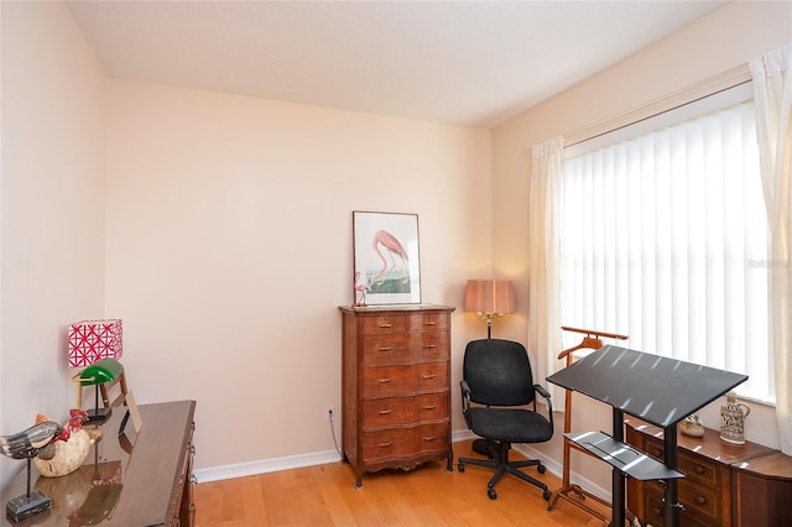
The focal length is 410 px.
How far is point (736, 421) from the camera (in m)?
1.99
